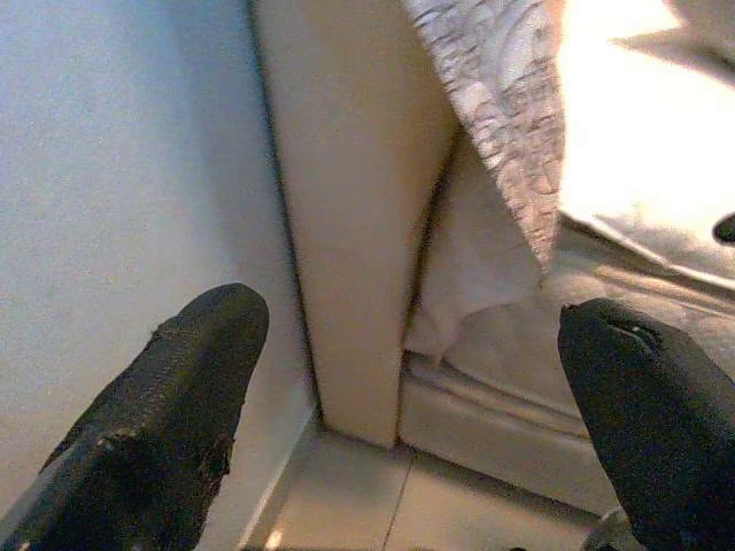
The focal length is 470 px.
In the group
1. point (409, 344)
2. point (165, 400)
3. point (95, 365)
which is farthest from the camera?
point (409, 344)

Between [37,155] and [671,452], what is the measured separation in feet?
0.975

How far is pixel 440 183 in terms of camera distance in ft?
1.467

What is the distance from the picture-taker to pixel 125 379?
0.217 ft

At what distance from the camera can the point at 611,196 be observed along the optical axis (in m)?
0.410

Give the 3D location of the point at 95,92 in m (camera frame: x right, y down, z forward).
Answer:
(-0.158, -0.106, 0.269)

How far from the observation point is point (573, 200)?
40.9 cm

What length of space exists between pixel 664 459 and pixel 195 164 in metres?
0.364

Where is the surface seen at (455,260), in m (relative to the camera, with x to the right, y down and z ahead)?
(0.080, -0.015, 0.449)

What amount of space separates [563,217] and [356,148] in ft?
0.622

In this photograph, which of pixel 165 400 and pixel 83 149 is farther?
pixel 83 149

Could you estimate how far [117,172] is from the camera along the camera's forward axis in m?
0.298

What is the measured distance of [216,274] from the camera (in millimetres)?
427

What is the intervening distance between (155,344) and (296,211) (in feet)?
1.353

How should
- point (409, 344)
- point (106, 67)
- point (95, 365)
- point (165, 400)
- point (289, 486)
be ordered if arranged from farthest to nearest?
1. point (289, 486)
2. point (409, 344)
3. point (95, 365)
4. point (106, 67)
5. point (165, 400)

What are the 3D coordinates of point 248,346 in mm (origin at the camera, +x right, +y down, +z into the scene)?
(-24, 14, 92)

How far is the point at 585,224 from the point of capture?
1.337 feet

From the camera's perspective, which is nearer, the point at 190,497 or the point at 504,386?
the point at 190,497

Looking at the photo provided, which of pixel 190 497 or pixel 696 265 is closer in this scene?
pixel 190 497

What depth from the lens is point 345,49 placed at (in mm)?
325

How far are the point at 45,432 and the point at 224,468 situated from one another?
0.953 feet

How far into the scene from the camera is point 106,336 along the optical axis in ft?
1.061

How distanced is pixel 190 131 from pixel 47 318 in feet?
0.530
